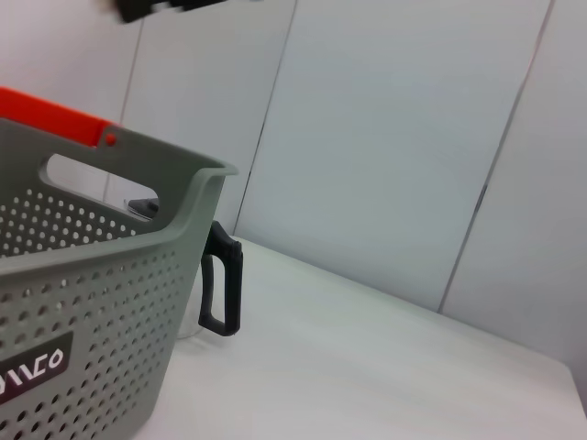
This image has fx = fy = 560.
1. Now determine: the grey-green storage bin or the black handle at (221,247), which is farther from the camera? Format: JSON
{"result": "black handle"}
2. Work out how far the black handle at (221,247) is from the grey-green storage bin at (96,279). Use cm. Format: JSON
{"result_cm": 24.8}
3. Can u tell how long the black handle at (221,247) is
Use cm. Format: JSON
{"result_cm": 10.0}
